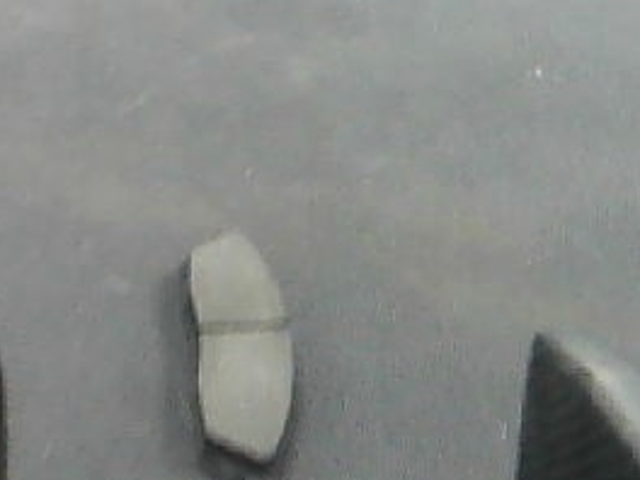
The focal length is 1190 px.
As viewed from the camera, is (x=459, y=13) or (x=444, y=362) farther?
(x=459, y=13)

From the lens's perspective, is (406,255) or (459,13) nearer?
(406,255)

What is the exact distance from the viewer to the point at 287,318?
428mm

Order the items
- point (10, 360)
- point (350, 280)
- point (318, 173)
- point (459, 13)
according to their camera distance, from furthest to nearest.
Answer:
point (459, 13) → point (318, 173) → point (350, 280) → point (10, 360)

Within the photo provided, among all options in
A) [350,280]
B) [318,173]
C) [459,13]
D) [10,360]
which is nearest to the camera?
[10,360]

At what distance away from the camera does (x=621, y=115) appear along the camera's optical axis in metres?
0.573

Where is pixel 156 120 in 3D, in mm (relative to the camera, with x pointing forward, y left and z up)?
(519, 72, 52)

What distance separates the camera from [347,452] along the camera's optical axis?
0.407m

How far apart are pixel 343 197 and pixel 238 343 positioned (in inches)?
4.16

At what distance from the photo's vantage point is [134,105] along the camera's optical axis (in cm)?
52.4

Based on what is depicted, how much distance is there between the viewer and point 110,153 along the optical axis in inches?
19.61

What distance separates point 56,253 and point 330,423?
12.3 cm

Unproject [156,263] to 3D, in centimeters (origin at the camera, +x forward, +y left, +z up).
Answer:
(45.5, 6.2, -0.9)

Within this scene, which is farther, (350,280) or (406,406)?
(350,280)

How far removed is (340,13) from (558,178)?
0.148 meters

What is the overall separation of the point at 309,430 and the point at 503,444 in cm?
6.6

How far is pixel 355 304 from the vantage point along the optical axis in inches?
17.96

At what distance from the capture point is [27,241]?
1.488ft

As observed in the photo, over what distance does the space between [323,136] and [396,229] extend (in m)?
0.063

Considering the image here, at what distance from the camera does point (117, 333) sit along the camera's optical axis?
42.8 centimetres

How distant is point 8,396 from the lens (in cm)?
40.2

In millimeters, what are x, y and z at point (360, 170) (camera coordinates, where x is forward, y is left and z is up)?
(515, -17, 30)

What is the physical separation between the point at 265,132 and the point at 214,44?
0.069 metres
